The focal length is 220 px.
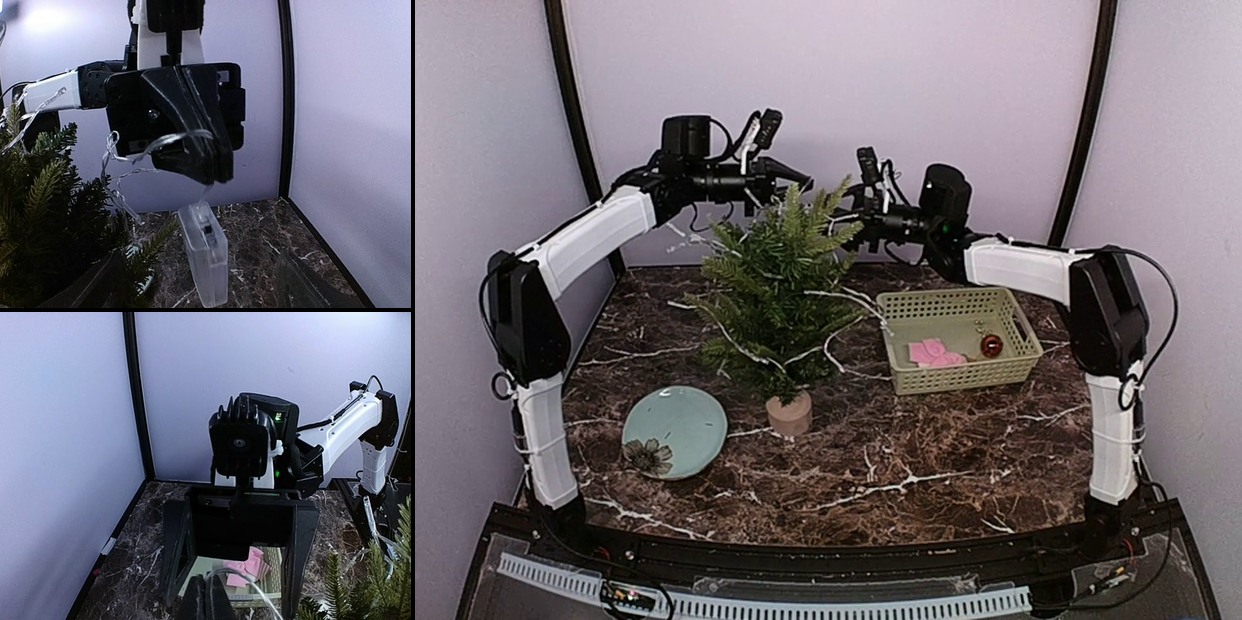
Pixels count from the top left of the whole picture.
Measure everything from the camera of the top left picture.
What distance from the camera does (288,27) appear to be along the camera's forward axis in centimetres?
57.2

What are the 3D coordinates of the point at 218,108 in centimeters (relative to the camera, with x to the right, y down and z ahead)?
(0.9, -2.1, 10.1)

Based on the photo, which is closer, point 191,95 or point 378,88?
point 191,95

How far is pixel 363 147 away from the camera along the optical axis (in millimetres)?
363

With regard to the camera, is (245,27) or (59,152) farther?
(245,27)

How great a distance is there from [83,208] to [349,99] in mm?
508

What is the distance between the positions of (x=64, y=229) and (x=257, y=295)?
0.39 meters

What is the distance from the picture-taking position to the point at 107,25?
54.7 cm

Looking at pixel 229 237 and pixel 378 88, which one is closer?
pixel 378 88

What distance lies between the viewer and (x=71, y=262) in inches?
6.11

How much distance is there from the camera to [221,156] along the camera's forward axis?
0.278ft

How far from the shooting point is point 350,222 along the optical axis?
15.96 inches

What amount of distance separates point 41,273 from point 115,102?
0.15m

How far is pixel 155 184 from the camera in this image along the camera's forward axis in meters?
0.72

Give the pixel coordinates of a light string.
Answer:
(168, 139)

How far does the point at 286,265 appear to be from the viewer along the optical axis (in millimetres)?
87

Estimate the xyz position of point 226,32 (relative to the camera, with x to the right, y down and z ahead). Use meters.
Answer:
(0.081, -0.367, 0.590)

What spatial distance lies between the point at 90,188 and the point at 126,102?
9.8 centimetres
